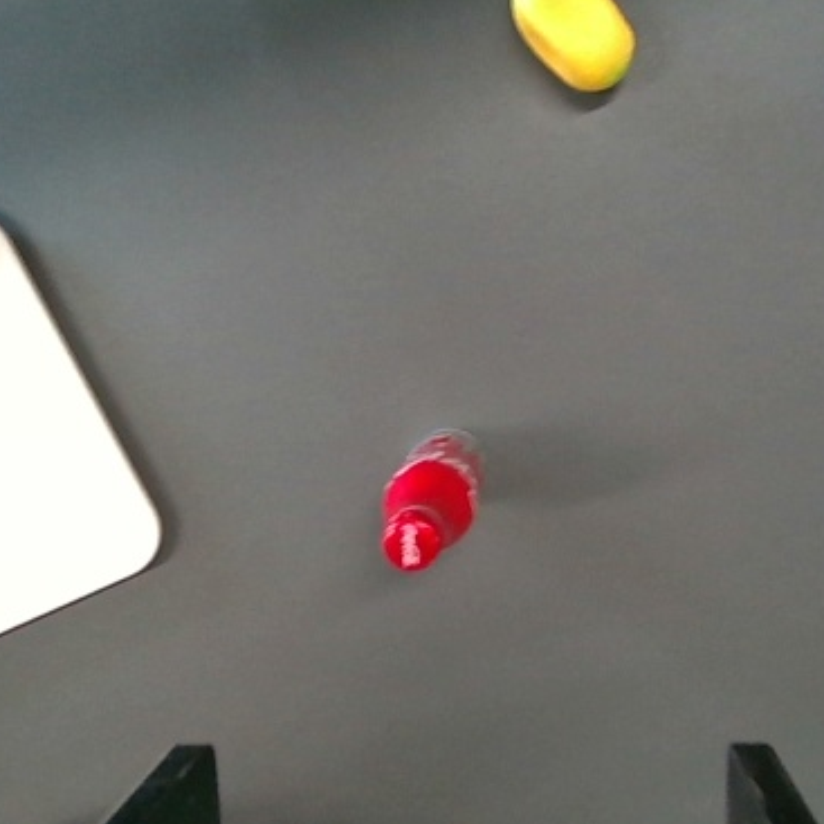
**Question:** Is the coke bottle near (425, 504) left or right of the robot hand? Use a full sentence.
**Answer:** Relative to my fingers, the coke bottle near (425, 504) is on my left.

